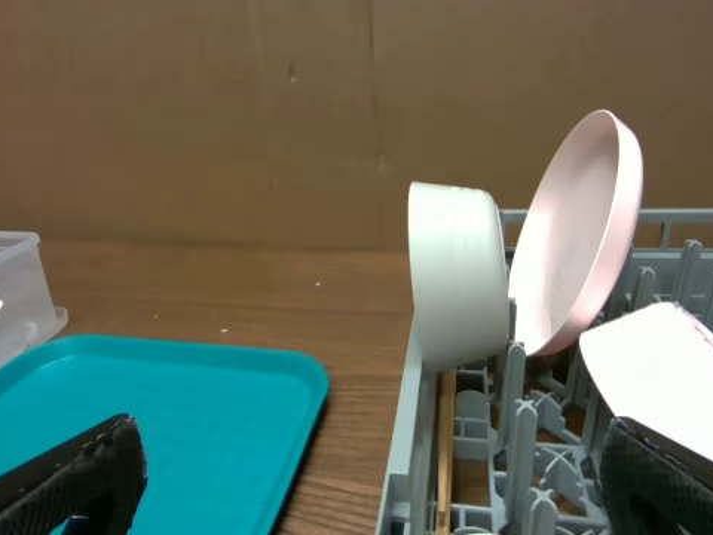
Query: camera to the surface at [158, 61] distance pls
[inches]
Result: 24.1 inches
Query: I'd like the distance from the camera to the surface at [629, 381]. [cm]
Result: 22.0 centimeters
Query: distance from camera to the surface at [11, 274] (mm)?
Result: 452 millimeters
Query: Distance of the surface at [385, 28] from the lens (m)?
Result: 0.526 meters
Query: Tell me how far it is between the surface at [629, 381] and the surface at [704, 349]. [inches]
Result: 1.5 inches
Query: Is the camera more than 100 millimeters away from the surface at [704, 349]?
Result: yes
